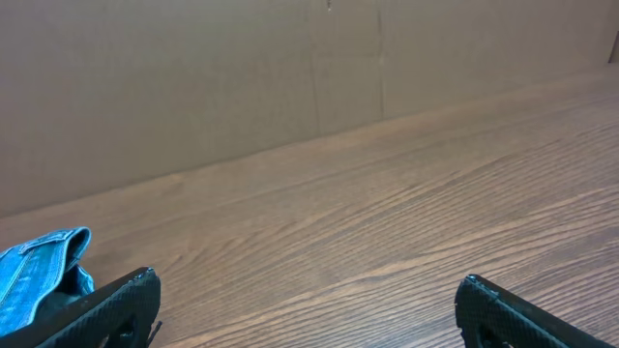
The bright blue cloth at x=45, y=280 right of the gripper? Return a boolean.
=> False
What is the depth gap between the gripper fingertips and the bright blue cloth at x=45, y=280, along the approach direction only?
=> Around 12.4 cm.
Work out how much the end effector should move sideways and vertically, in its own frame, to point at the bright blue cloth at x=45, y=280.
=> 22.2 cm to the left; 12.3 cm down.
